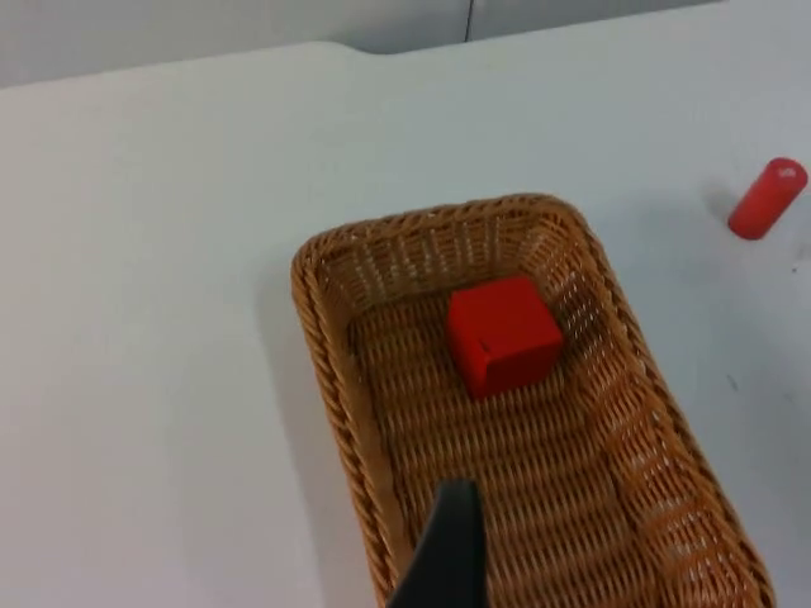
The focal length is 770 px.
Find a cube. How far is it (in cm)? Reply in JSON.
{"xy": [504, 335], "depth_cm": 43.9}
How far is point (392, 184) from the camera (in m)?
0.579
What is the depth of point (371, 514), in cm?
38.5
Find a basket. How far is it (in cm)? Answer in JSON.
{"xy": [304, 290], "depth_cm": 44.8}
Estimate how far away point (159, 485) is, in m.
0.449
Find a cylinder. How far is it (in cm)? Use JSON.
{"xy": [766, 199], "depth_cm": 54.0}
